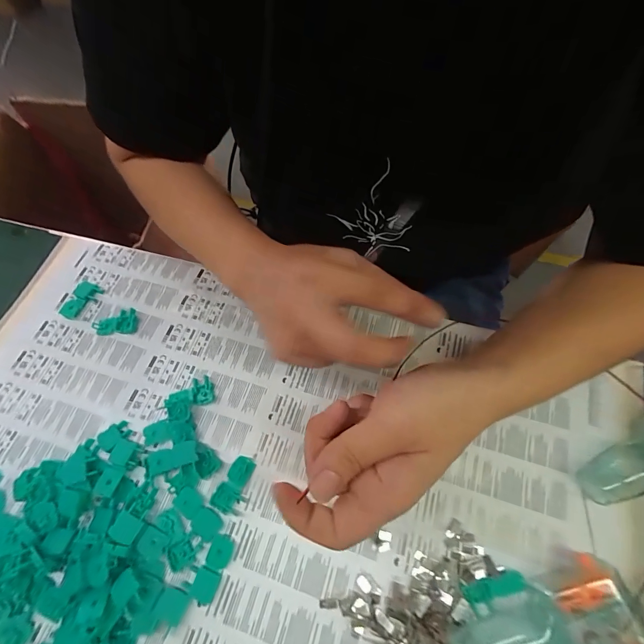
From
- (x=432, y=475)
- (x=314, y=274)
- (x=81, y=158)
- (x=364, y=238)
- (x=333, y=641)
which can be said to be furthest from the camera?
(x=81, y=158)

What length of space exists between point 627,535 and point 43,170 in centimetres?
128.1

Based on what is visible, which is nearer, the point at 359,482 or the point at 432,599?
the point at 359,482

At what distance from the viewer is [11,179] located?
2.731 ft

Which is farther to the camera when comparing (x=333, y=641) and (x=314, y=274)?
(x=333, y=641)

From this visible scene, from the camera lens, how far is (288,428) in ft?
0.993

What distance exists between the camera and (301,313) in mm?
207

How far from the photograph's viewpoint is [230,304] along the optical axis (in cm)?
35.5

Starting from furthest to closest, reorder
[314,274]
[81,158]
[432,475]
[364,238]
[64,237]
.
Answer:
[81,158] > [64,237] > [364,238] > [314,274] > [432,475]

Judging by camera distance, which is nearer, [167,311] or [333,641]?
[333,641]

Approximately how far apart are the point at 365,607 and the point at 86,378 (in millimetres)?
310

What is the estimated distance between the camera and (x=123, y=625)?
0.241 metres

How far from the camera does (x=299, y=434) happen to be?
300mm

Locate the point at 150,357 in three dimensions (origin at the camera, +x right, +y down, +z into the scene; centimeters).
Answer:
(-16.9, 3.5, 33.9)

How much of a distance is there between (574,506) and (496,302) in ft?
0.756

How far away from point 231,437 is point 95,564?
0.408ft

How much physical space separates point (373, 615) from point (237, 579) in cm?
10.2

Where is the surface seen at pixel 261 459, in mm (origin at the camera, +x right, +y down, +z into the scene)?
(-51, 117, 293)

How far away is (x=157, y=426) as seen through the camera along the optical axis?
30.1cm

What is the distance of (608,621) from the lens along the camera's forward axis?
0.697 feet

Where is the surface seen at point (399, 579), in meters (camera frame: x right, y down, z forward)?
(0.057, 0.189, 0.252)

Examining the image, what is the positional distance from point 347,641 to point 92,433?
26.2 cm

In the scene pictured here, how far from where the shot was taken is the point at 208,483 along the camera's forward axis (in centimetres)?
28.7
